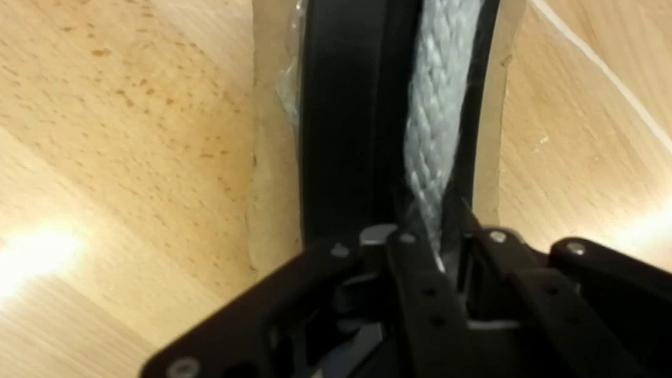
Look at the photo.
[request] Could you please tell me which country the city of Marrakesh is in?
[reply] Marrakesh is in Morocco.
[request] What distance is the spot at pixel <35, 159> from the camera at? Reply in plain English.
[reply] Somewhere near 21.2 cm.
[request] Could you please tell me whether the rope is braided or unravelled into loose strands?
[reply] Braided
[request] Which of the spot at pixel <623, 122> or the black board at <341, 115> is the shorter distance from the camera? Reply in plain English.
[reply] The black board at <341, 115>, it seems.
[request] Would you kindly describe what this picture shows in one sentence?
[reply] A black gripper is positioned at a pale braided rope lying along a black, board-like object with brown edges on a light wooden surface.
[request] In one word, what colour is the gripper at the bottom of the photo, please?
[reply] Black
